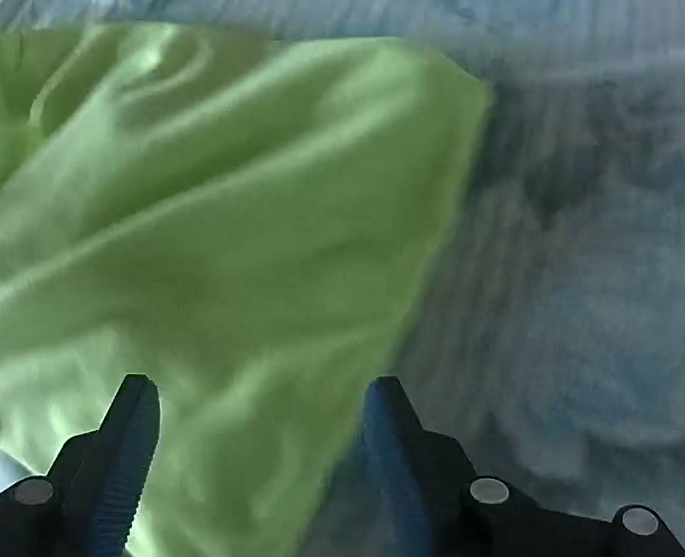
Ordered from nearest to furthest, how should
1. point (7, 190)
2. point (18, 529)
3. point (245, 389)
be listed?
point (18, 529) → point (245, 389) → point (7, 190)

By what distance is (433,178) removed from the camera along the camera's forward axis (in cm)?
16.9

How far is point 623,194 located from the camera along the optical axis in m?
0.18

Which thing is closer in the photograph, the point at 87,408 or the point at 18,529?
the point at 18,529

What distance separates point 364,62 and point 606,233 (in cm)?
10.5

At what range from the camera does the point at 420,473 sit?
8.7 centimetres

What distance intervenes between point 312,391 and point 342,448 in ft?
0.07

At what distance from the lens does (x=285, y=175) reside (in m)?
0.16

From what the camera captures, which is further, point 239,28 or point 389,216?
point 239,28

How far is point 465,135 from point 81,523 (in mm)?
155

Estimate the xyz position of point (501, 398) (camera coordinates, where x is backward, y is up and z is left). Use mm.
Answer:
(-169, -40, -53)

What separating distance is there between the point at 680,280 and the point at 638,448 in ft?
0.20

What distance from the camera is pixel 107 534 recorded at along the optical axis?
0.08m

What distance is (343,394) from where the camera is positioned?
0.16 metres

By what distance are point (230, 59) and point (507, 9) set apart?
12.3 centimetres

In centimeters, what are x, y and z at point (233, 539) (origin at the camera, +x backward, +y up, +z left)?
(-14.4, -7.9, 3.0)

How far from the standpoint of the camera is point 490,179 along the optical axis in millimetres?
189

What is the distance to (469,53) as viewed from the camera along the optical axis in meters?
0.20

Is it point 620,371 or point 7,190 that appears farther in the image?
point 7,190

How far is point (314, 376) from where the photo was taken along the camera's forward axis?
157 mm

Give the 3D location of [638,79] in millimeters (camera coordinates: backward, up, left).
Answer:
(-186, 78, -126)

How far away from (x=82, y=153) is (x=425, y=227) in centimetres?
12.8

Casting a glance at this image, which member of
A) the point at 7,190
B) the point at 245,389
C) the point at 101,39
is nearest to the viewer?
the point at 245,389
